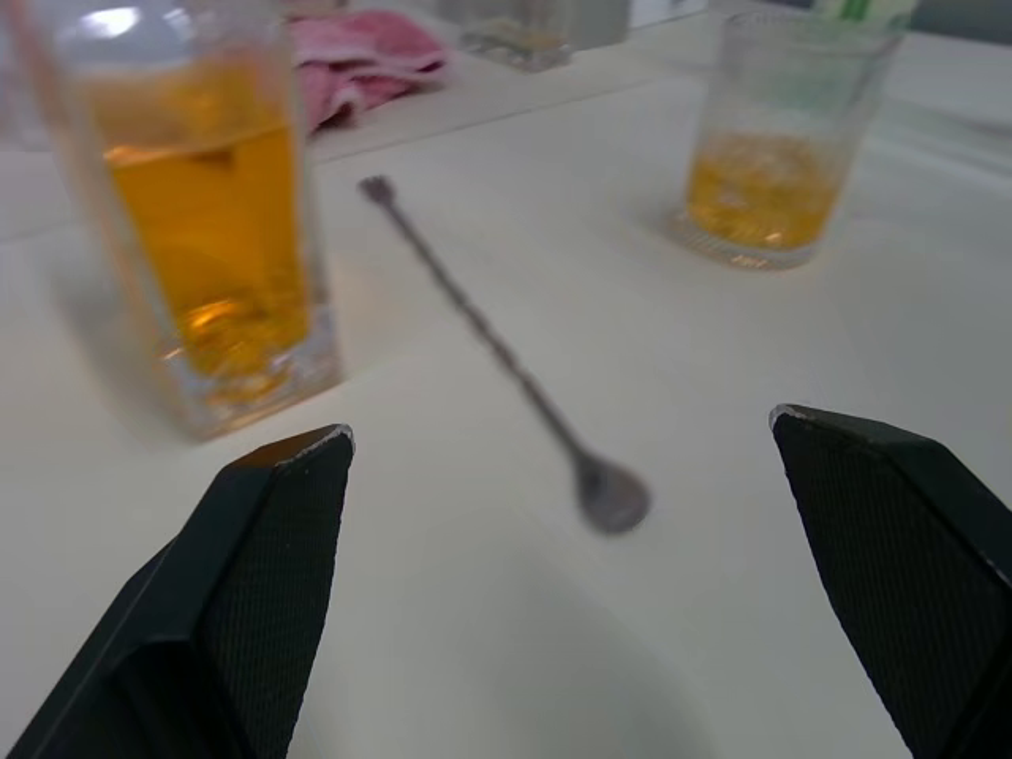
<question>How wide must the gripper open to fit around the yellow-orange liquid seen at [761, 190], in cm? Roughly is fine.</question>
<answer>That'd be about 6 cm.</answer>
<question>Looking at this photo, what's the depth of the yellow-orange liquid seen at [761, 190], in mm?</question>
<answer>It's roughly 271 mm from the lens.</answer>
